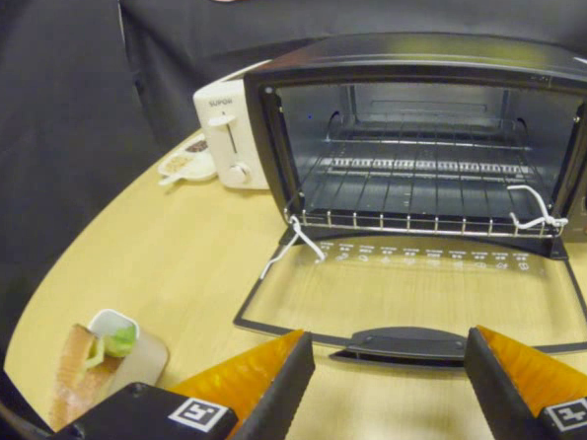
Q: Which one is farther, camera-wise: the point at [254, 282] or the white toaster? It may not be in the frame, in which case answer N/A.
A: the white toaster
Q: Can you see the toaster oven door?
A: yes
